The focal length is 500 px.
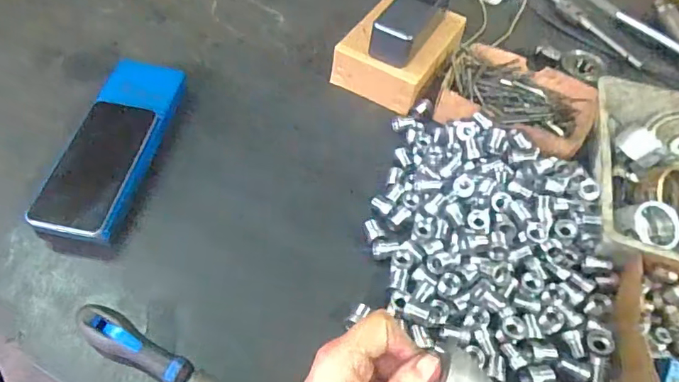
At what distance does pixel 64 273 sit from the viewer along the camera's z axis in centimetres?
45.9

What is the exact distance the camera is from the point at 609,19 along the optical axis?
82.5cm

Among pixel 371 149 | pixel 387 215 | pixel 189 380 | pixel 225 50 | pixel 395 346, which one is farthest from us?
pixel 225 50

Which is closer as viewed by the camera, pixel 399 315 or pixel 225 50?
pixel 399 315

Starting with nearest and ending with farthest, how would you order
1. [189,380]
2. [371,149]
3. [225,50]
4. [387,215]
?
1. [189,380]
2. [387,215]
3. [371,149]
4. [225,50]

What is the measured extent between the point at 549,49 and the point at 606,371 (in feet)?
1.45

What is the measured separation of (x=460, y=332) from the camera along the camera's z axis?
465 mm

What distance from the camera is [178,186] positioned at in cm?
53.2

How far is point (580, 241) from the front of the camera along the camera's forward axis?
0.53 metres

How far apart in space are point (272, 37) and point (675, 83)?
1.902 feet

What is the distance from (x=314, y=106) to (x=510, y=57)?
10.30 inches

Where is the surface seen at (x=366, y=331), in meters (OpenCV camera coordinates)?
(0.013, 0.077, 0.282)

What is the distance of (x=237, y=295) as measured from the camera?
1.638ft

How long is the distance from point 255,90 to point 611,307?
1.556 feet

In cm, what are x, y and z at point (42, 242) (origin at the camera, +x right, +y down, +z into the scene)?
(-29.5, 5.2, 46.8)

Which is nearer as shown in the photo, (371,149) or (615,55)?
(371,149)

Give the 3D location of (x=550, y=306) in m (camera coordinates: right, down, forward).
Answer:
(0.194, 0.106, 0.497)

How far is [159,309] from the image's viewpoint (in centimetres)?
45.7

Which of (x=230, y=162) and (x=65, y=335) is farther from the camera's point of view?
(x=230, y=162)

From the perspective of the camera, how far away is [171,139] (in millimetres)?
572

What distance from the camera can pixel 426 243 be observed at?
52.9 cm

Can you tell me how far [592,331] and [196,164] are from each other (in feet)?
1.41

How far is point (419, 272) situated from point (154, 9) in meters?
0.57
